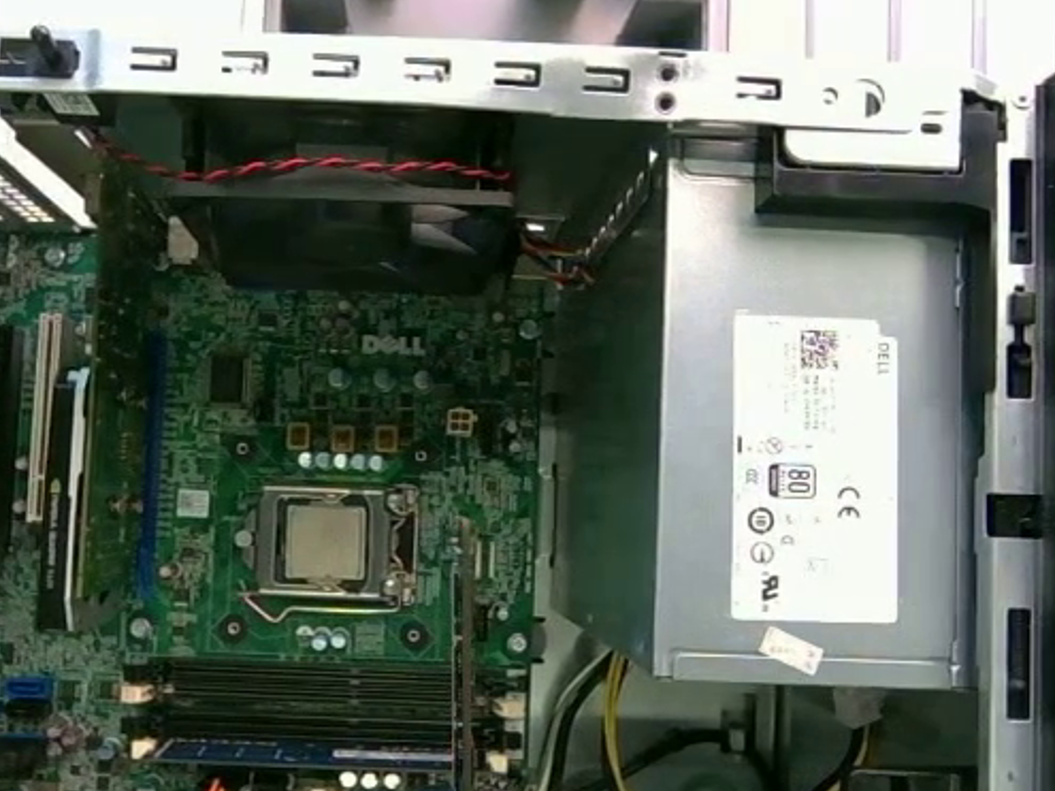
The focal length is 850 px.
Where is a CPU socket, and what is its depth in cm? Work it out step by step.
Position in the image: (327, 540)
Edge pixels: (252, 545), (416, 545)
Size in the image = 416 - 252 = 164 px
Physical size ≈ 6.8 cm
Distance from the camera = focal length · physical size / size in the image = 850 · 6.8 / 164 = 35.2 cm
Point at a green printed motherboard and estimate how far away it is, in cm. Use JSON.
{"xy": [222, 482], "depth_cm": 35.4}
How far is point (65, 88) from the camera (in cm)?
20.4
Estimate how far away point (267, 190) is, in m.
0.216
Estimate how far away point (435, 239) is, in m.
0.264
